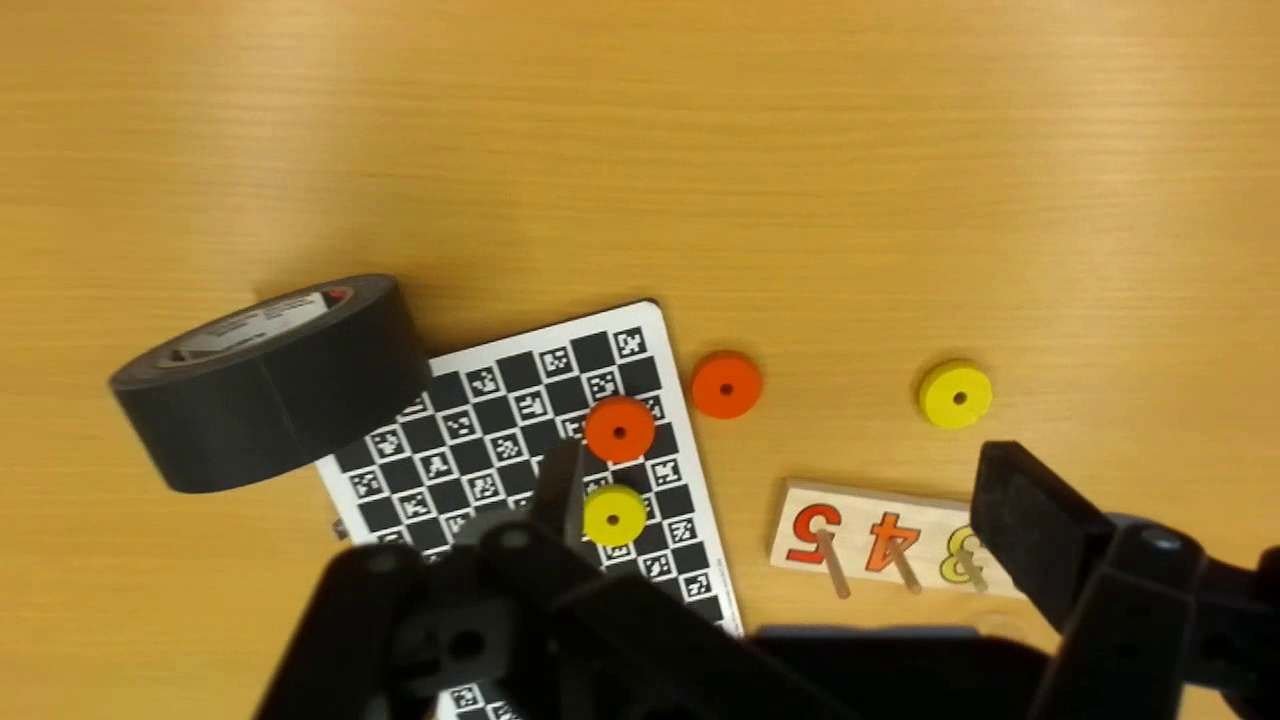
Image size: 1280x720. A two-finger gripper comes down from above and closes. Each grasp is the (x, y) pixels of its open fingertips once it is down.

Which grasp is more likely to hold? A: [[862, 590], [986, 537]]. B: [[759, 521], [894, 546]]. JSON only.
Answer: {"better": "A", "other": "finger_hits_object"}

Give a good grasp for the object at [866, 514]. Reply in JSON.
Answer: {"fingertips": [[878, 472], [882, 589]]}

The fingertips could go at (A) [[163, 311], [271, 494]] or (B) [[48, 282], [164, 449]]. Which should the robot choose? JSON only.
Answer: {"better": "A", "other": "slips"}

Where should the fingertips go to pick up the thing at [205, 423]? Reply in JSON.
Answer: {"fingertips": [[177, 328], [321, 464]]}

